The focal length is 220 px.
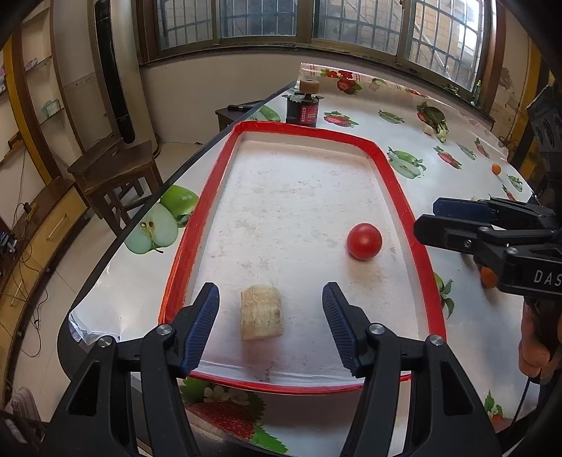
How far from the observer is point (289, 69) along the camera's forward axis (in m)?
1.115

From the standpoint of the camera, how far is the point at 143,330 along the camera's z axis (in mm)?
136

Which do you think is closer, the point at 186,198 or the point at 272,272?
the point at 272,272

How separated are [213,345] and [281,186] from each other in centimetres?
17.6

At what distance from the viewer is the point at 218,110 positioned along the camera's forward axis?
1149 millimetres

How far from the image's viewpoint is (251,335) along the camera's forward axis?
121mm

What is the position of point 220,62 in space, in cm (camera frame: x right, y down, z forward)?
(-35.6, -119.4, 117.1)

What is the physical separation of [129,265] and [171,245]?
4.6 cm

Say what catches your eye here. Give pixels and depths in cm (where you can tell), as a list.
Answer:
- red-rimmed white tray (417, 246)
- black-and-red motor (302, 105): 32.5 cm
- red tomato (365, 240): 16.9 cm

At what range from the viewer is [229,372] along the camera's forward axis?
126 mm

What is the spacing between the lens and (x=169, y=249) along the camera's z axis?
18.5 cm

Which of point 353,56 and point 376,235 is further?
point 353,56

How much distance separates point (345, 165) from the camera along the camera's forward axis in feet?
0.910

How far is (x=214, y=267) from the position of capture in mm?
176

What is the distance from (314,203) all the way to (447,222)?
0.147 meters

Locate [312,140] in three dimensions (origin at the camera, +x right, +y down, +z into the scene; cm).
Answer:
(6.1, -13.2, 29.3)

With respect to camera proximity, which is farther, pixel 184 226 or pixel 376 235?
pixel 184 226

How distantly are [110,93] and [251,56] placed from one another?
3.607 feet
